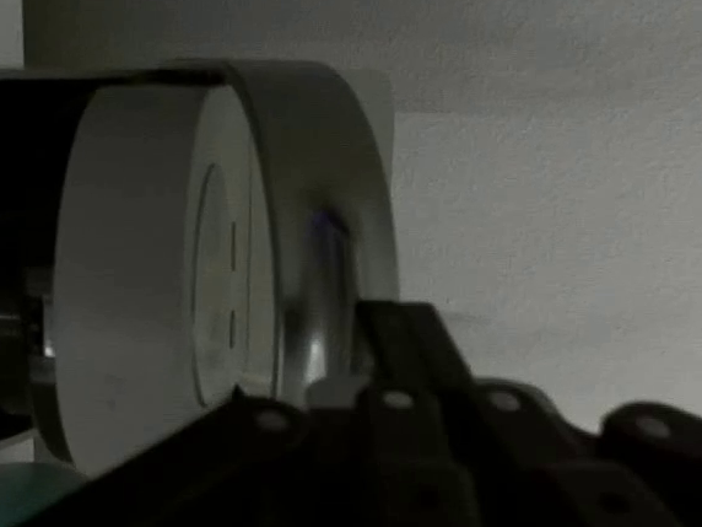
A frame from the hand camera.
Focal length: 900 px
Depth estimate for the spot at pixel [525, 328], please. Approx. 68.6 centimetres
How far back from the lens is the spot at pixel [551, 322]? Approx. 67.8 centimetres
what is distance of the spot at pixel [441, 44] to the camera Approx. 67.0 centimetres
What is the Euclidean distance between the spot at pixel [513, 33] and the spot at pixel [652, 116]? Approx. 10.9 centimetres
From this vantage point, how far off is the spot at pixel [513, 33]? Approx. 64.7 centimetres
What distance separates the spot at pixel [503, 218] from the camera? Approx. 67.7 centimetres
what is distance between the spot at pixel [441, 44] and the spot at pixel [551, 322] Approx. 21.8 centimetres
